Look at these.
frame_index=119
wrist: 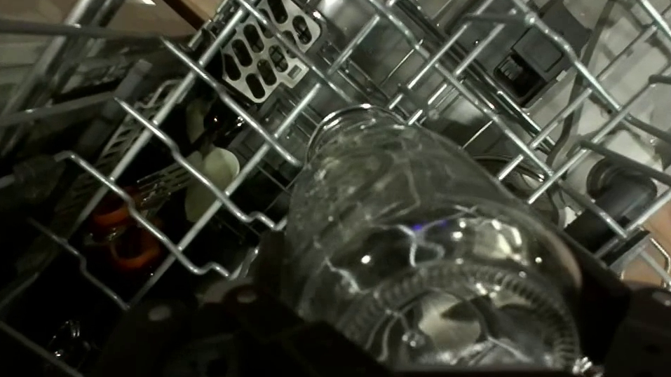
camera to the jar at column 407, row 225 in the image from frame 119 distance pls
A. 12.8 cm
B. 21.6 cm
A.
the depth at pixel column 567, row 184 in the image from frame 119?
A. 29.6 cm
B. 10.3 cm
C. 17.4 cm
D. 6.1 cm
A.
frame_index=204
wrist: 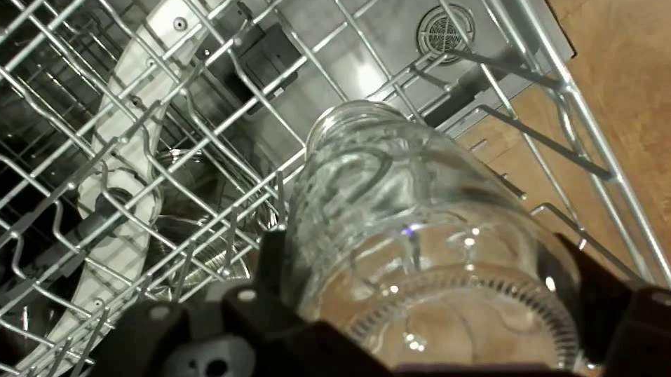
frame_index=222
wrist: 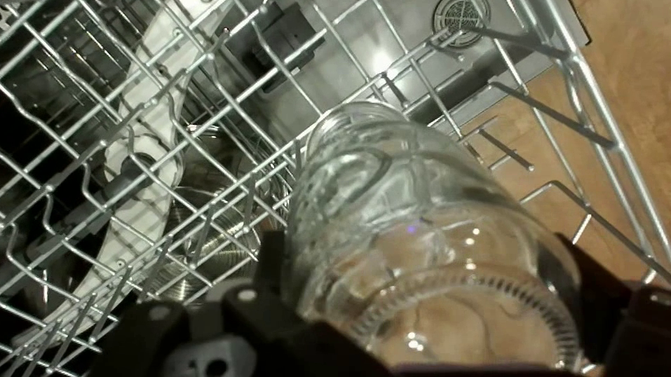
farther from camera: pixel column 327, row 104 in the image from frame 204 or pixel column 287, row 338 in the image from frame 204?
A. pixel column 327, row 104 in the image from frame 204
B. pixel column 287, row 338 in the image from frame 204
A.
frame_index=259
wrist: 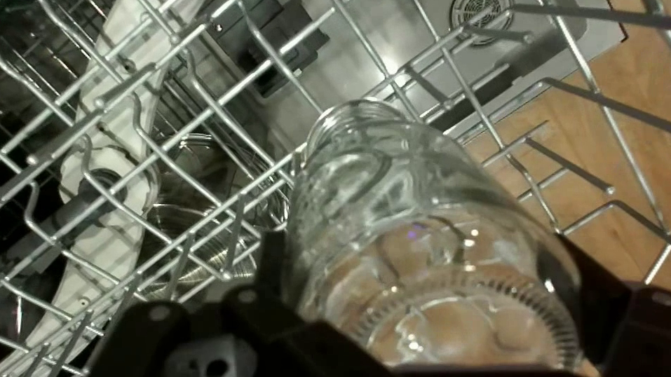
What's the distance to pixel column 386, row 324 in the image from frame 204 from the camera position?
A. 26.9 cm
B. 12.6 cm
B.
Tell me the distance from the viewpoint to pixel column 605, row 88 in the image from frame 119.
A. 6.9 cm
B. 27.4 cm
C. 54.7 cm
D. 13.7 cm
B.
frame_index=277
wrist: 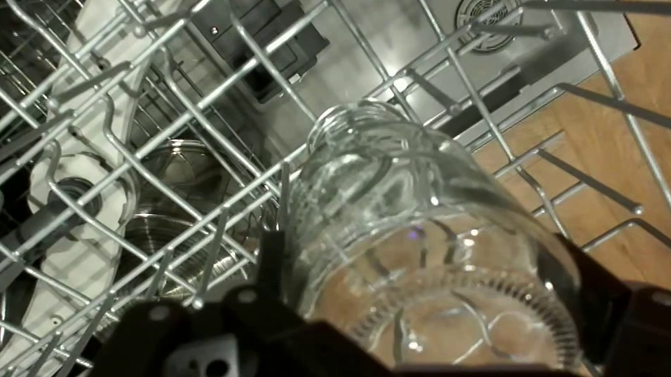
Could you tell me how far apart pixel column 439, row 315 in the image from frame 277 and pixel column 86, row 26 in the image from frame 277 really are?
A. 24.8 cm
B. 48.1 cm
A.
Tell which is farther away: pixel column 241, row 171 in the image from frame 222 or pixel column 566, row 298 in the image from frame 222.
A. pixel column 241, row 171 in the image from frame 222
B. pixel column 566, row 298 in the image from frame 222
A.
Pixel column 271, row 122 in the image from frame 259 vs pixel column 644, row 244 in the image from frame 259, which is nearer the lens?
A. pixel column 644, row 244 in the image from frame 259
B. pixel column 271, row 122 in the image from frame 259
B.
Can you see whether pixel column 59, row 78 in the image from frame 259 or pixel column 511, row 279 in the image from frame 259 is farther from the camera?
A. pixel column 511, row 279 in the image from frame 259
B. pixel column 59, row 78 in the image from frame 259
B.
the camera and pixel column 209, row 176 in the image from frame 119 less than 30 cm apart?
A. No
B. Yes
A.
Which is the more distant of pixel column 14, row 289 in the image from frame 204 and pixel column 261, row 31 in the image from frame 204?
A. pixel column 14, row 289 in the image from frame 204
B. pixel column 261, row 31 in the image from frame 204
B.
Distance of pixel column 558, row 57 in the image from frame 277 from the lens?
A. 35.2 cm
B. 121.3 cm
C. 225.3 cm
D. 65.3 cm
D.
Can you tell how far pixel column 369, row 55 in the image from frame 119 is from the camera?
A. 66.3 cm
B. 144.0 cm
A.
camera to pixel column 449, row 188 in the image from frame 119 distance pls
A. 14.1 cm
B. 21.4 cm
A.
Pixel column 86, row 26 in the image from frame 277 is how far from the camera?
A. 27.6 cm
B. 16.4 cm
A.
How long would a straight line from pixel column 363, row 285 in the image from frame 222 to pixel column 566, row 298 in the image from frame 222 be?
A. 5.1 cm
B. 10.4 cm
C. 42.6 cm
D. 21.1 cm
A.
